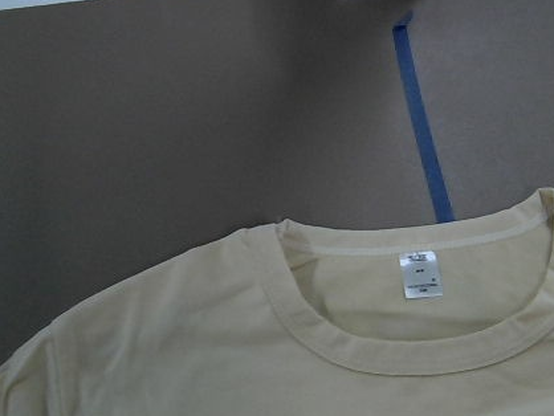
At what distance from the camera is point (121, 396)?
12.62 inches

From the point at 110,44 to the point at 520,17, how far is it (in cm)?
28.0

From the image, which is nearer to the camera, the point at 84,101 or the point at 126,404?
the point at 126,404

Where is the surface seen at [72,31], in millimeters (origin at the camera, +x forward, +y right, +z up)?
(426, -143, 124)

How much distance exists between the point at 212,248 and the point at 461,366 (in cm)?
14.9

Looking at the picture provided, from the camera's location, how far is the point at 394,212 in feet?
1.177

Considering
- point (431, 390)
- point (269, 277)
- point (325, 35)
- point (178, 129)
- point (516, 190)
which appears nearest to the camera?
point (431, 390)

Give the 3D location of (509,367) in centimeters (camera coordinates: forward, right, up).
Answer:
(31.9, 12.0, -8.3)

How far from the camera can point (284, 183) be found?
370mm

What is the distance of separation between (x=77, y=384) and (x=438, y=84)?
0.280 meters

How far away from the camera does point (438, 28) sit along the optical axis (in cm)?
41.3

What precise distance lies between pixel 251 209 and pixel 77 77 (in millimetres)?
155

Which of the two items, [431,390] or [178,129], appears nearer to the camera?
[431,390]

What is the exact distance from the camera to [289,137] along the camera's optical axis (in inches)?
15.09

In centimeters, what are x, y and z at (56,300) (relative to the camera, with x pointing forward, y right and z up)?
(34.6, -12.4, -5.2)

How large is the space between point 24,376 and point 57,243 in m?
0.077

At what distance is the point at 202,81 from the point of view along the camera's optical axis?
403 millimetres

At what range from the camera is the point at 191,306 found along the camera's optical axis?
0.338 metres

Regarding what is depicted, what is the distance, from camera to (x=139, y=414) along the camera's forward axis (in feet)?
1.039

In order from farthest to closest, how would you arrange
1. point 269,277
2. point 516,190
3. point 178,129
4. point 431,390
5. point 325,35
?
1. point 325,35
2. point 178,129
3. point 516,190
4. point 269,277
5. point 431,390

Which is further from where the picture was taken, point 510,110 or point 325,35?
point 325,35

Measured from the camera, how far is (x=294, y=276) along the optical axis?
0.347 m

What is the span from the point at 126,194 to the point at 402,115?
17.8 centimetres
